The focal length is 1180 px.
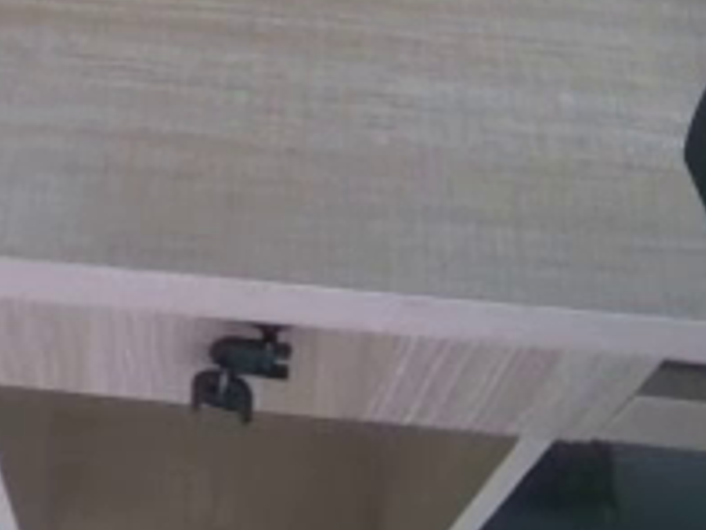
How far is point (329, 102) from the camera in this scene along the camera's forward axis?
0.424m

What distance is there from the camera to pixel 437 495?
77.0 cm

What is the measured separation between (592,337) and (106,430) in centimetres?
62.2

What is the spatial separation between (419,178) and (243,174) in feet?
0.194

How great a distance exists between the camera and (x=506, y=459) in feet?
2.042

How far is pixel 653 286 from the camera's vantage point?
16.10 inches

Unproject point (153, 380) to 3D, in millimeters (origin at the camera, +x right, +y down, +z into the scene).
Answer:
(-83, 48, 489)

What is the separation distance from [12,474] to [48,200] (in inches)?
14.73

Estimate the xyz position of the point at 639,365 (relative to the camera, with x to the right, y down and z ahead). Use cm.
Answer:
(10.1, 3.7, 47.8)

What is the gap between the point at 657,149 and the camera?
1.434 feet

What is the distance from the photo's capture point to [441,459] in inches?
30.15

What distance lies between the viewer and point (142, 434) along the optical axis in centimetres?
96.5

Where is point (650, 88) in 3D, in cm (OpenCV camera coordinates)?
(10.1, -6.3, 45.1)

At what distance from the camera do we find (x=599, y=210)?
42.1cm

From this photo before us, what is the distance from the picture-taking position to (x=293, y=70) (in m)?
0.429

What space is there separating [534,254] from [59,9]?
0.187m
